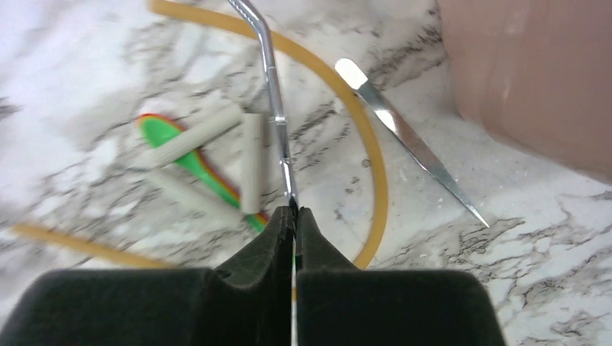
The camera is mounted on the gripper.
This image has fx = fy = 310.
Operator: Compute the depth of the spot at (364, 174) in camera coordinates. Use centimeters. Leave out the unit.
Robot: 18.3
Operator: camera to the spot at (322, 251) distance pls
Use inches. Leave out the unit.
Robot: 3.5
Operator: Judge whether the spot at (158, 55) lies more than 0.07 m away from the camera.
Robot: yes
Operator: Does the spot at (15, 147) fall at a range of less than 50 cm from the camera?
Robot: yes
